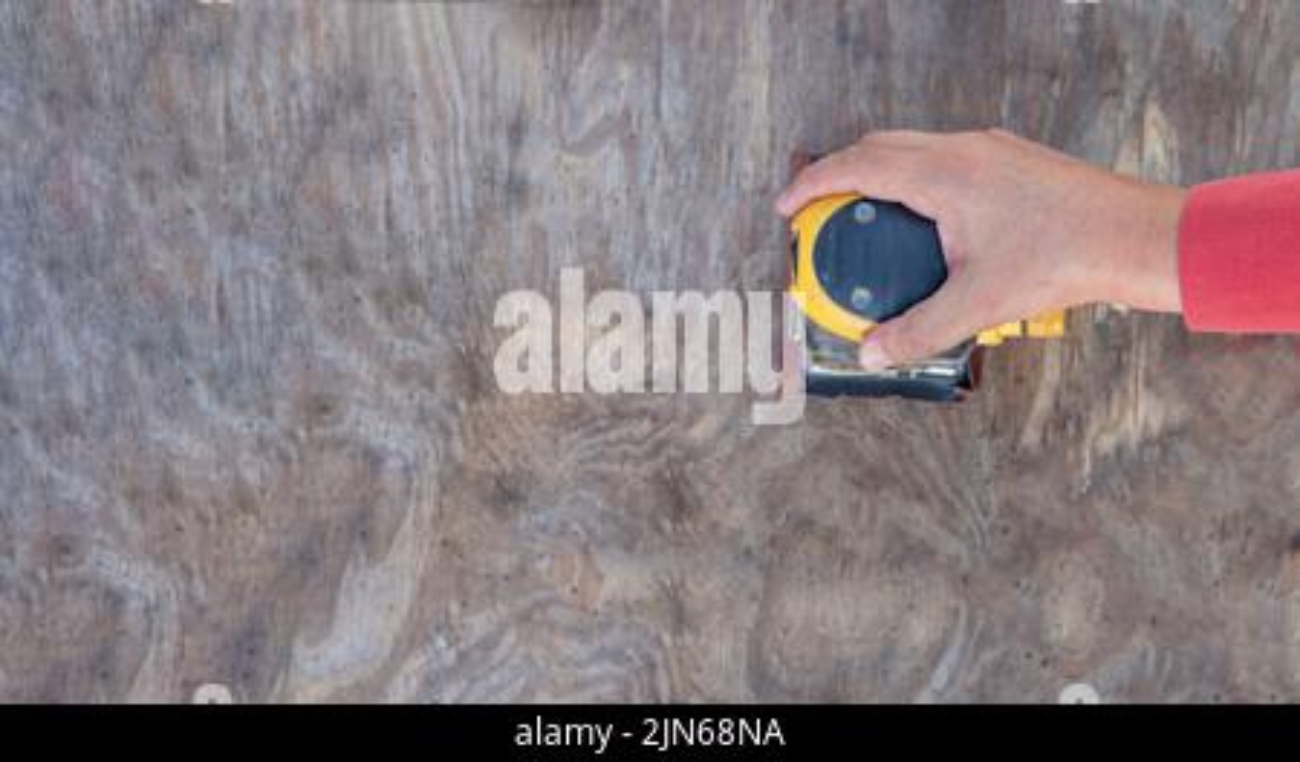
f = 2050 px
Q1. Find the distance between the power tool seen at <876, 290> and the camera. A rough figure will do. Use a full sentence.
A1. In camera coordinates, the power tool seen at <876, 290> has a depth of 1.05 meters.

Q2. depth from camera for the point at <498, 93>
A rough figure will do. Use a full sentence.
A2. The z-distance from the camera to the point at <498, 93> is 1.16 meters.

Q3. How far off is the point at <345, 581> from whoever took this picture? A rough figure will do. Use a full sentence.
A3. In this image, the depth of the point at <345, 581> is roughly 1.19 meters.

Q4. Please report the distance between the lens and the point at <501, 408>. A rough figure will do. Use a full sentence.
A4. Looking through the camera, the point at <501, 408> is about 1.18 meters away.

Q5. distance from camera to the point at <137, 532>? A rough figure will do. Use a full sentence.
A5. The point at <137, 532> sits 1.18 meters from the camera.

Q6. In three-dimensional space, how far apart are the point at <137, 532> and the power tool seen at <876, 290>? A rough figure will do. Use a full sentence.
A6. Measured point to point, the point at <137, 532> and the power tool seen at <876, 290> are 0.45 meters apart.

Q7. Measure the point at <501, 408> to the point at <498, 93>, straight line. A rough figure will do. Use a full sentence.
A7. A string stretched from the point at <501, 408> to the point at <498, 93> would measure 0.18 meters.

